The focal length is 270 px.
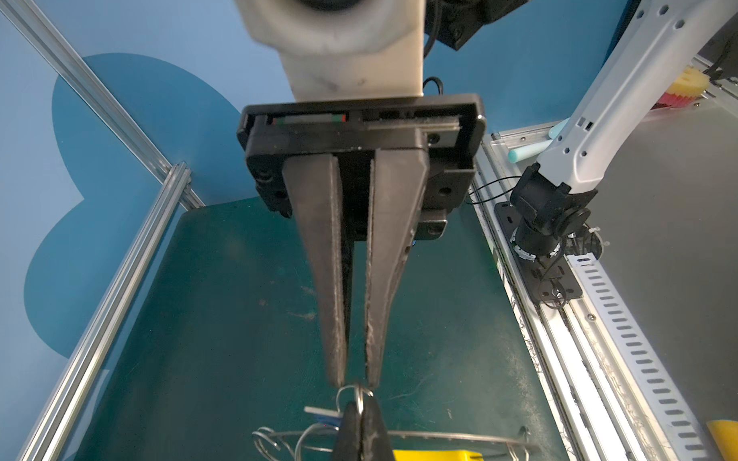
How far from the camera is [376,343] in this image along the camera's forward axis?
0.100m

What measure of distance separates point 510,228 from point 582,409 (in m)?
0.273

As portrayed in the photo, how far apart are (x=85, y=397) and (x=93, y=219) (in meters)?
0.288

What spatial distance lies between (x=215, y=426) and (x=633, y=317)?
63.8cm

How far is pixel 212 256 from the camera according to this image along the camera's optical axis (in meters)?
0.591

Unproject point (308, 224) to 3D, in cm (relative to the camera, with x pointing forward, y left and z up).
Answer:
(10.8, 2.4, 0.1)

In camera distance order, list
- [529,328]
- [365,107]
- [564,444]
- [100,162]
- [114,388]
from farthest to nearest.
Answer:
[100,162] > [114,388] > [529,328] > [564,444] > [365,107]

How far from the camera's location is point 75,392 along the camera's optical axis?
0.365 metres

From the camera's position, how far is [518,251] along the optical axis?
0.464 m

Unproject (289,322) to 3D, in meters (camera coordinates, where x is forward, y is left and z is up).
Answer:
(0.467, 0.143, -0.155)

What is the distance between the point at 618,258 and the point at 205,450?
701mm

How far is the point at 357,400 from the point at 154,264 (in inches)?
27.12

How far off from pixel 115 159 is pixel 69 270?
0.751ft

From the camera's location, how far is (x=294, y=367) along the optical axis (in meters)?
0.417

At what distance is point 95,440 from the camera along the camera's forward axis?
0.391m

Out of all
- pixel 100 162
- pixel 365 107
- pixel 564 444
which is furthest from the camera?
pixel 100 162

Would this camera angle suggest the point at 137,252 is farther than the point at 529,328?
Yes

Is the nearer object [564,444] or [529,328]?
[564,444]

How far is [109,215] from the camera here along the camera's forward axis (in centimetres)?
51.5

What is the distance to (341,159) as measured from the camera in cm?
11.3

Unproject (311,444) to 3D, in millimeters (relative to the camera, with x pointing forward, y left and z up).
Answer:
(348, 79, -278)

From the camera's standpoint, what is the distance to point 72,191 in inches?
18.16

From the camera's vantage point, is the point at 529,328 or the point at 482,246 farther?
the point at 482,246
